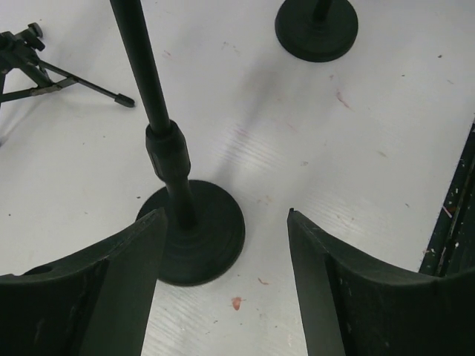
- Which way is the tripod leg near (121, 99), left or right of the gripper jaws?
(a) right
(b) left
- (b) left
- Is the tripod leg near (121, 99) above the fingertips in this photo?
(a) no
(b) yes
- (b) yes
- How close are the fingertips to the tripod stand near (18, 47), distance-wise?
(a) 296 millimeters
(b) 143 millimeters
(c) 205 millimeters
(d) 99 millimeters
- (a) 296 millimeters
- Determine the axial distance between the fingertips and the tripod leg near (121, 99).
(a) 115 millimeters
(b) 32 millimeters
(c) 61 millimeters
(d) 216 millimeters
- (d) 216 millimeters
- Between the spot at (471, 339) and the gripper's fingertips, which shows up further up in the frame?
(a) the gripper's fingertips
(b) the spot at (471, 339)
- (a) the gripper's fingertips
